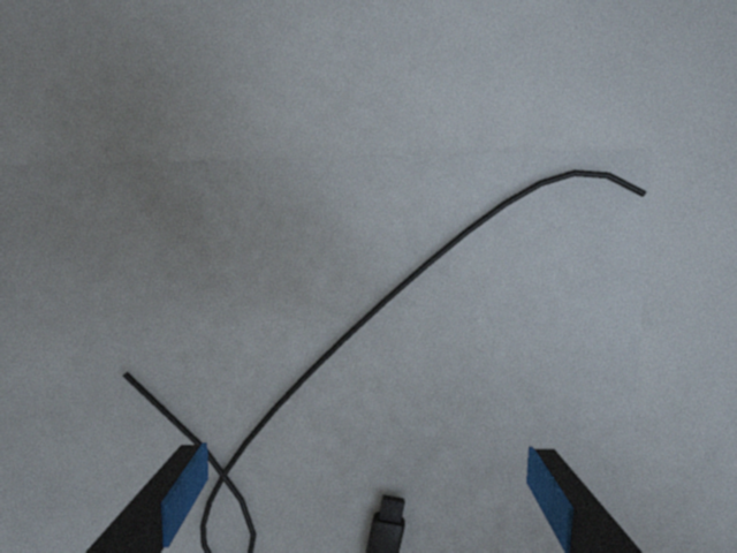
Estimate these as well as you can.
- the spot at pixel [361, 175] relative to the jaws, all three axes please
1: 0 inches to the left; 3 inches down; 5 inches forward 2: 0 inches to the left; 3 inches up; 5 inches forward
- 2
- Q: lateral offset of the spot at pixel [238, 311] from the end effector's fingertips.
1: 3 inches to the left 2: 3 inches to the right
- 1
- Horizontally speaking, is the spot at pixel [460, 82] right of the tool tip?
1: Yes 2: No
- 1
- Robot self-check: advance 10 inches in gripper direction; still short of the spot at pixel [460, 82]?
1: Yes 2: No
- 2
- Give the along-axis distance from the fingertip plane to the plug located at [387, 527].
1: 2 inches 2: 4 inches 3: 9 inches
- 2
